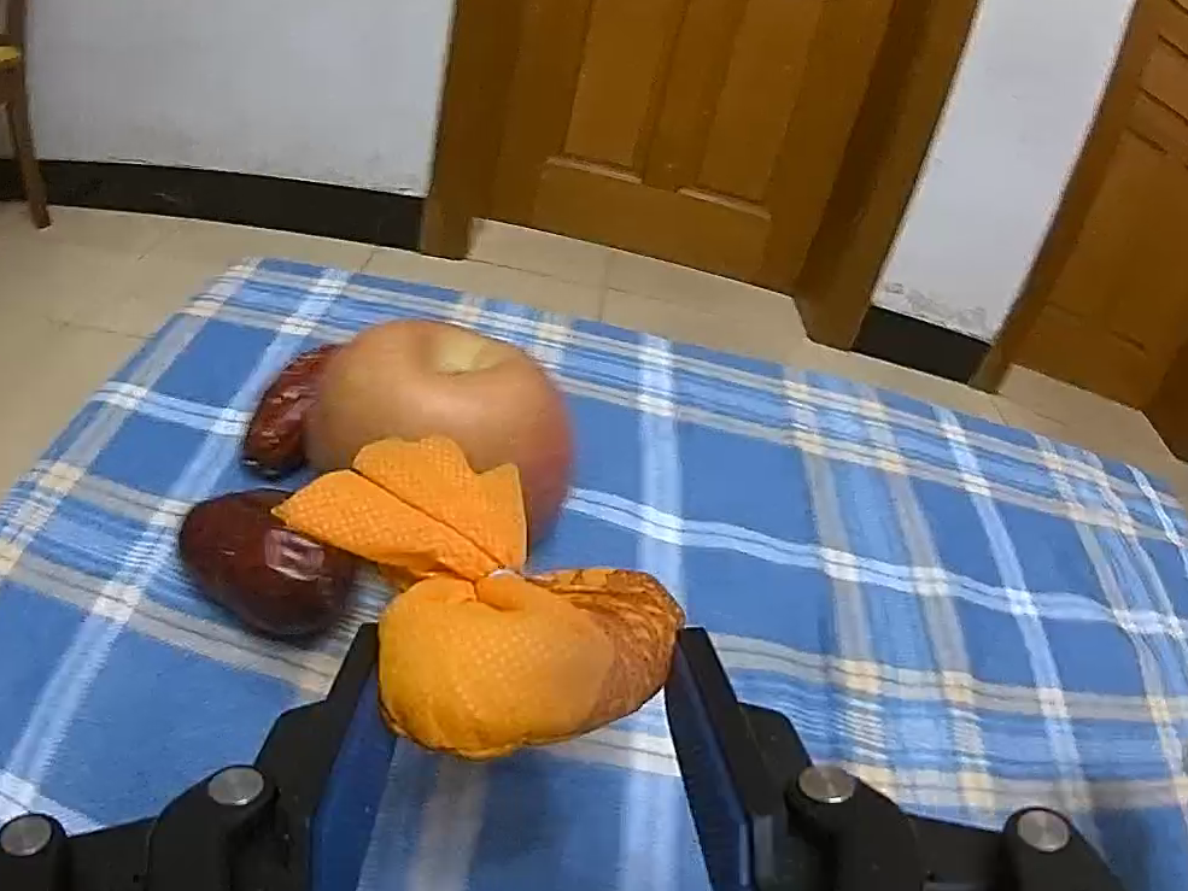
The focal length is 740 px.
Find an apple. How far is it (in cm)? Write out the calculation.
Position in the image: (401, 379)
Opposite edges: (319, 377), (572, 455)
Size in the image = √((572 - 319)² + (455 - 377)²) = 265 px
True size ≈ 7.1 cm
Depth = focal length · true size / size in the image = 740 · 7.1 / 265 = 19.8 cm
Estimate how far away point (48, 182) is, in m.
1.47
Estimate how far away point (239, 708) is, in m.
0.17
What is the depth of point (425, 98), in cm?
132.4
